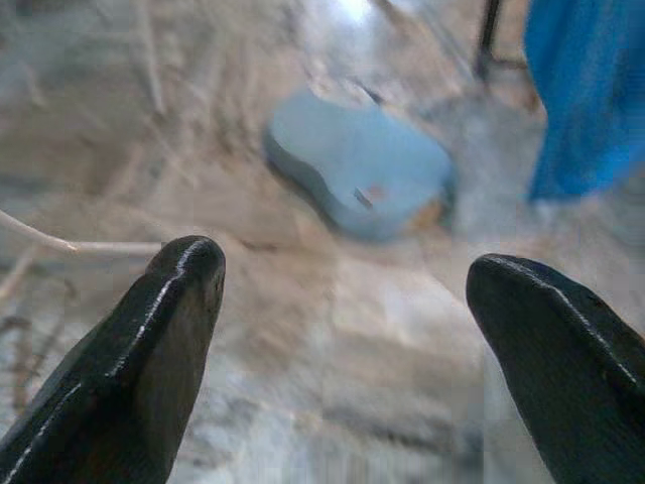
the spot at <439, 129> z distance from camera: 39.2 inches.
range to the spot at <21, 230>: 30.0 inches.
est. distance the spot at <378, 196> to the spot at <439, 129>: 11.9 inches.
